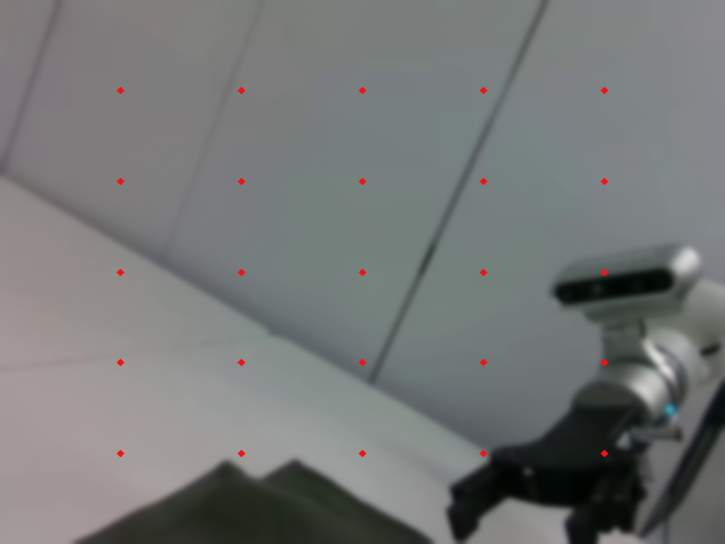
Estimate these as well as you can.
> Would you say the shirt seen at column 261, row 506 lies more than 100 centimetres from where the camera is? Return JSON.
{"estimate": false}
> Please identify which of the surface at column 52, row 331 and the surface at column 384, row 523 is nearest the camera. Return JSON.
{"estimate": "surface at column 384, row 523"}
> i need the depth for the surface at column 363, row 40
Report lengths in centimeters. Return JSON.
{"estimate_cm": 97.4}
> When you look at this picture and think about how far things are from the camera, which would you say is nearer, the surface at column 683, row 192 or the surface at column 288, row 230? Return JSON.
{"estimate": "surface at column 683, row 192"}
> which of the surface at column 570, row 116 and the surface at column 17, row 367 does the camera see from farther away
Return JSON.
{"estimate": "surface at column 570, row 116"}
